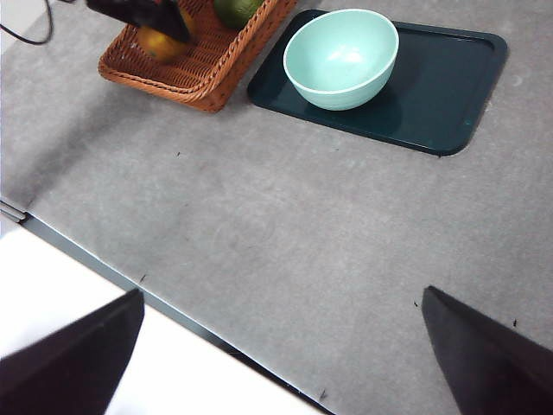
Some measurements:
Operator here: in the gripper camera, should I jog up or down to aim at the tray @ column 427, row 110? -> up
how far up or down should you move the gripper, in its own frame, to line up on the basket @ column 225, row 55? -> up 7.1 centimeters
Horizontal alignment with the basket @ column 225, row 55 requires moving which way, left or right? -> left
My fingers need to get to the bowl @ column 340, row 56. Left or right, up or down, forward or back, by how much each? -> right 6.7 centimeters, then up 7.0 centimeters, then forward 38.9 centimeters
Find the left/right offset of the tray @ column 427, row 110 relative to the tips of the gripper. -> right 15.1 centimeters
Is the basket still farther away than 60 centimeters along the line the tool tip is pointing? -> nope
